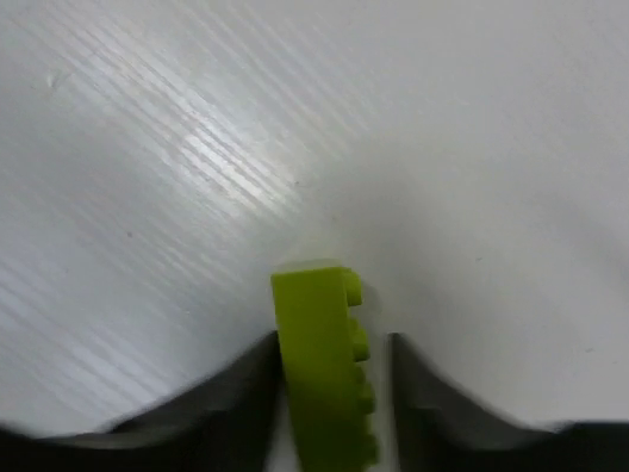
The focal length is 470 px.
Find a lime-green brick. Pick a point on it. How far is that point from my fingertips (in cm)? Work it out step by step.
Where the fingertips would meet: pixel (334, 342), depth ≈ 14.9 cm
Lime-green brick: pixel (319, 407), depth ≈ 12.6 cm
Ahead = object depth - fingertip depth = 12.6 - 14.9 = -2.3 cm
Right of the fingertips ≈ -0.3 cm
Down from the fingertips ≈ 1.5 cm
Straight-line distance = √(ahead² + right² + down²) = √((-2.3)² + (-0.3)² + 1.5²) = 2.8 cm
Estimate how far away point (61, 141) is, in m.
0.139
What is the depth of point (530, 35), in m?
0.149
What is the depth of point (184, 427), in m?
0.074
